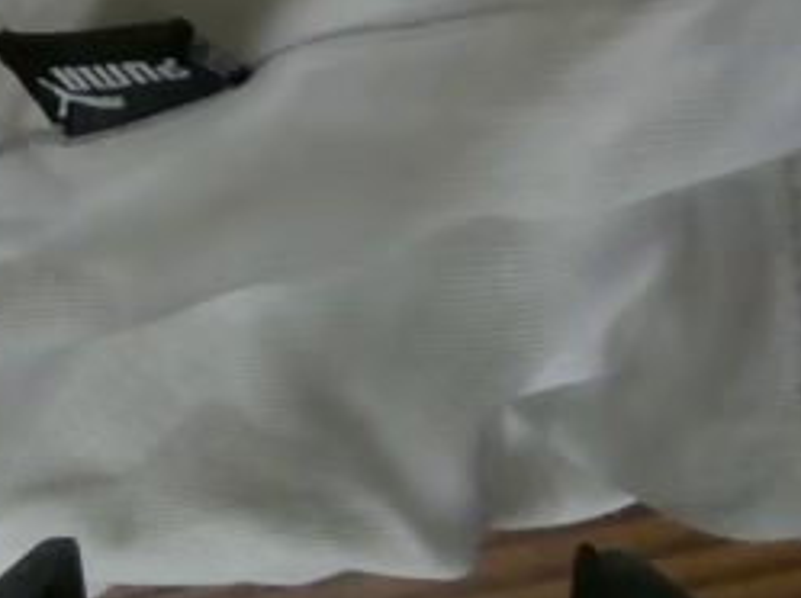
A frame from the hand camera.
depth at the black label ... 10.0 centimeters.
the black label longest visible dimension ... 2.2 centimeters.
